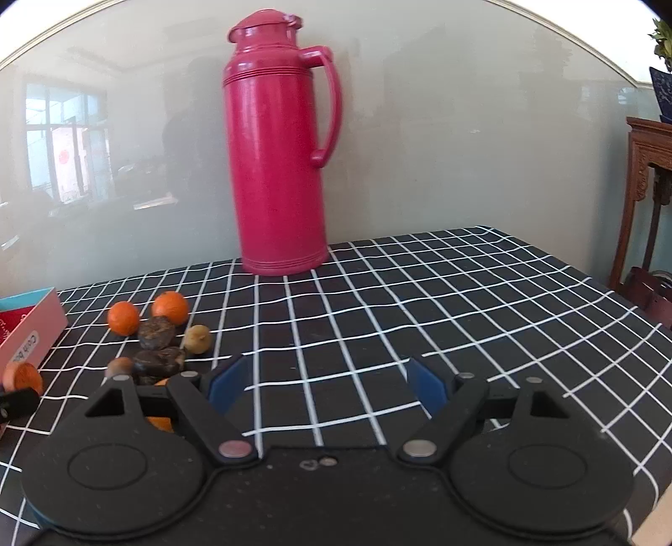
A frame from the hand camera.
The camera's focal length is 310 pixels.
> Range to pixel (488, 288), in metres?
0.346 metres
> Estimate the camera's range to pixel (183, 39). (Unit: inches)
13.9 inches
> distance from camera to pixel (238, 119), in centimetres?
35.4 centimetres
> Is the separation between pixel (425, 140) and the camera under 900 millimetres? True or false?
true
